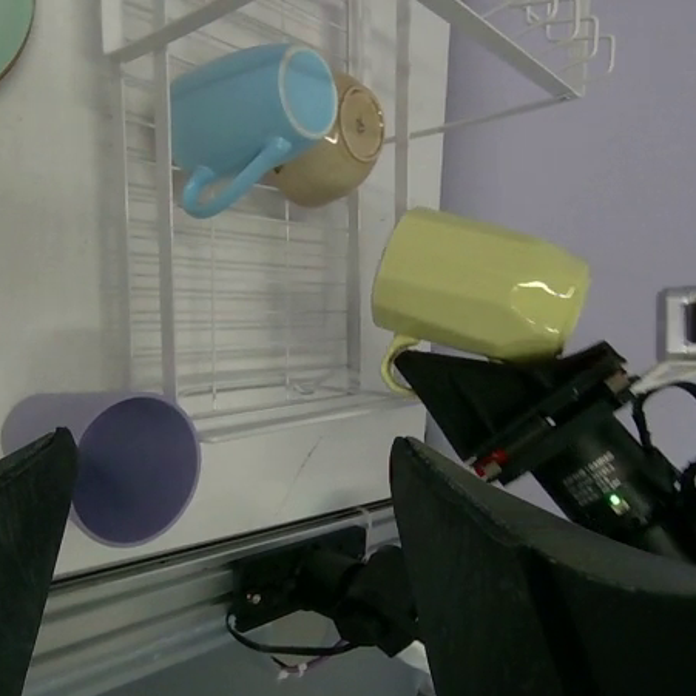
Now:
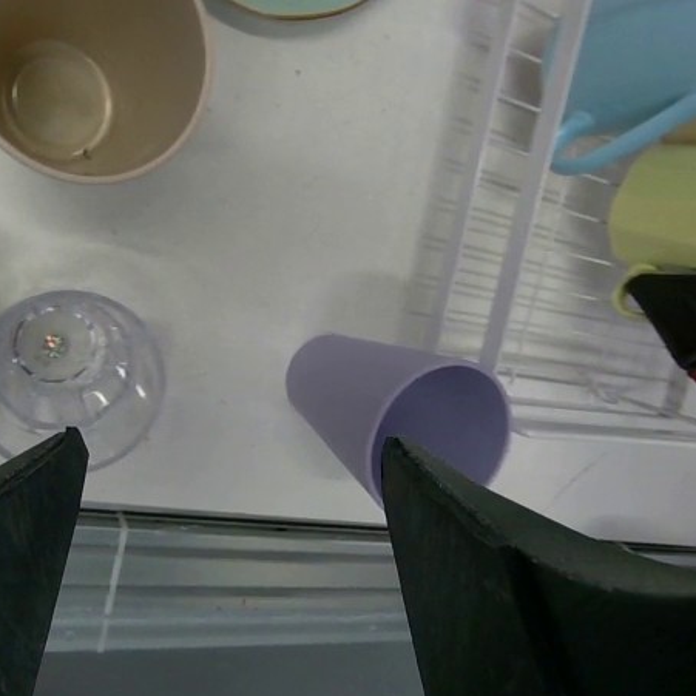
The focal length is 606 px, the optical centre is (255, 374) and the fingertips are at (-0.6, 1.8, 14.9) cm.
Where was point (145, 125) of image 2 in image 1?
out of view
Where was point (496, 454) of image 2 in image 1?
[192, 467]
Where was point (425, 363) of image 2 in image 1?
[108, 402]
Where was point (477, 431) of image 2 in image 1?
[171, 450]
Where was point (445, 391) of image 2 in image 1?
[133, 422]
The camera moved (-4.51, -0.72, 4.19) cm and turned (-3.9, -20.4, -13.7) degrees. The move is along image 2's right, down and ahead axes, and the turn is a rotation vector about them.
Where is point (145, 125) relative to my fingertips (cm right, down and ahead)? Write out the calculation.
In image 1: out of view, so can't triangulate
Depth ≈ 28.0 cm
Right of the camera = (x − centre x) × depth ÷ focal length = (145 − 255) × 28.0 ÷ 606 = -5.1 cm
Down from the camera = (y − centre y) × depth ÷ focal length = (125 − 374) × 28.0 ÷ 606 = -11.5 cm
From the fingertips = (right, down, depth) − fingertips = (-5.1, -11.5, 28.0) − (-0.6, 1.8, 14.9) = (-4.5, -13.3, 13.1) cm
Would closing now pinch that exact spot? no
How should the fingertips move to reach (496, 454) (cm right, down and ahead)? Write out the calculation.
In image 1: (192, 467)
Lens distortion: small
With the camera's turn undone = (192, 467) rotated by (3.9, 20.4, 13.7) degrees = (393, 435)
Shift in x = 393 − 496 = -103 px
Pixels from centre = 393 − 255 = 138 px
Depth = (focal length × move right − pixels from centre × move ahead) ÷ shift = (606 × (-4.51) − 138 × 4.19) ÷ (-103) = (-2733.06 − 578.22) ÷ (-103) = -3311.28 ÷ (-103) = 32.1 cm
Right of the camera = (x − centre x) × depth ÷ focal length = (496 − 255) × 32.1 ÷ 606 = 12.8 cm
Down from the camera = (y − centre y) × depth ÷ focal length = (454 − 374) × 32.1 ÷ 606 = 4.2 cm
From the fingertips = (right, down, depth) − fingertips = (12.8, 4.2, 32.1) − (-0.6, 1.8, 14.9) = (13.4, 2.4, 17.2) cm
Would closing now pinch that exact spot? no
